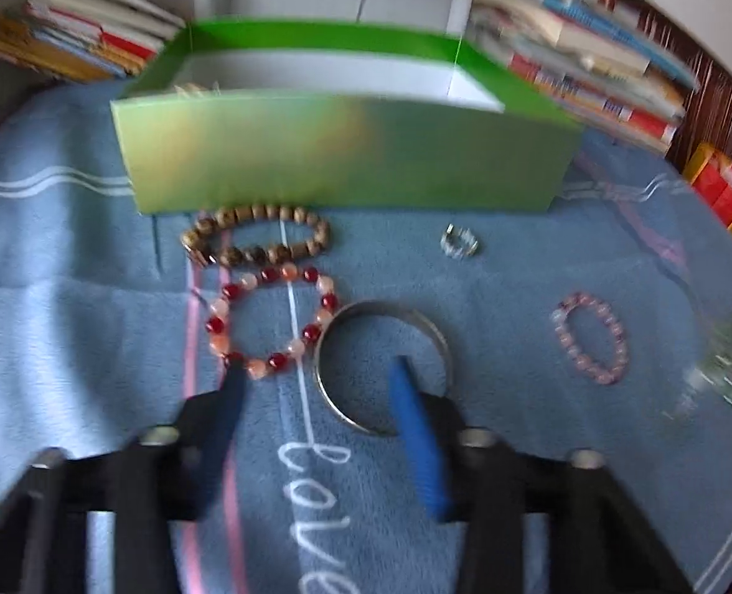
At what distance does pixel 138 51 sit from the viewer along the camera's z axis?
29.8cm

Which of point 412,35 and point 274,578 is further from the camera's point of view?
point 412,35

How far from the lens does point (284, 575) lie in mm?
101

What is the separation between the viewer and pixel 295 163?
7.40 inches

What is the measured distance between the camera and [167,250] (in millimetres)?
180

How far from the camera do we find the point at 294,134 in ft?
0.57

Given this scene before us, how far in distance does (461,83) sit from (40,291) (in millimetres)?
395

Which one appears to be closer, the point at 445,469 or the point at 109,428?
the point at 445,469

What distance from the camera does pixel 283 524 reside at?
11.3cm

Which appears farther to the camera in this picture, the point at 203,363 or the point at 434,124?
the point at 434,124

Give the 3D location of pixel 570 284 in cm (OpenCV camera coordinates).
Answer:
(12.9, -0.5, 21.6)

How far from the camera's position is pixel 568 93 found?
383mm

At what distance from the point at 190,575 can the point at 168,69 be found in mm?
298

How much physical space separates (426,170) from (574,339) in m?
0.13

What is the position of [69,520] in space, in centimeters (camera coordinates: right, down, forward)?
(-5.8, 4.9, 5.1)

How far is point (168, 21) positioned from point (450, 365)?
435 millimetres

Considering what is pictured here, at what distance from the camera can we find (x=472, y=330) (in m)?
0.18
